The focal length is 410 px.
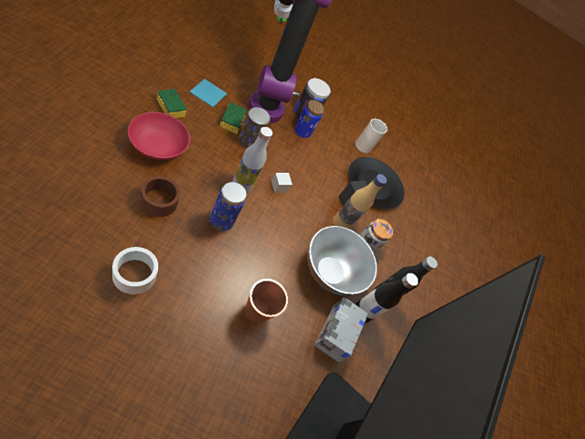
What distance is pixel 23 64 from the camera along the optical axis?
44.21 inches

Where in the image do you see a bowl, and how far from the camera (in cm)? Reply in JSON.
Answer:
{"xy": [158, 135], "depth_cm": 116.1}

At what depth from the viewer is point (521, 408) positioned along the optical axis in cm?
114.0

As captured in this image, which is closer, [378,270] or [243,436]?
[243,436]

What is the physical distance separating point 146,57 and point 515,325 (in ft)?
4.143

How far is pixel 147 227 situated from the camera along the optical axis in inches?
39.78

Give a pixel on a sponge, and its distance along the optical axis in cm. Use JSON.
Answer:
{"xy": [233, 118], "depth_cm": 126.5}

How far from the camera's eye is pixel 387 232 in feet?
3.809

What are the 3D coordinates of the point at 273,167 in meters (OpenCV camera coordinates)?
(-0.058, -0.160, 1.264)

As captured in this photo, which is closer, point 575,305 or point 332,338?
point 332,338

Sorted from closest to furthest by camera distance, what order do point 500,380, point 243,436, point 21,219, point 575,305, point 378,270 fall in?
point 500,380 < point 243,436 < point 21,219 < point 378,270 < point 575,305

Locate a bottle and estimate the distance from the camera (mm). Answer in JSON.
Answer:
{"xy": [358, 203], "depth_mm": 1124}

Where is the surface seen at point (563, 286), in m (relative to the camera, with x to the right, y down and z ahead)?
(0.986, 0.244, 1.482)

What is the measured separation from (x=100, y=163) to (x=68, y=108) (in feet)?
0.646

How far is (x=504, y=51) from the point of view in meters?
2.396

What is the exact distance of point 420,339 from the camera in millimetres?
886

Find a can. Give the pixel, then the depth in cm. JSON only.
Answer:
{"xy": [253, 126], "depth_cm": 118.2}

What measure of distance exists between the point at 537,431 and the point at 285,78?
123.4 cm

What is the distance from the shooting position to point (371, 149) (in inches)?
57.29

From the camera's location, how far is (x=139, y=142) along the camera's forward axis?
1121 millimetres

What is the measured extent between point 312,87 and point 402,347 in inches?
33.41
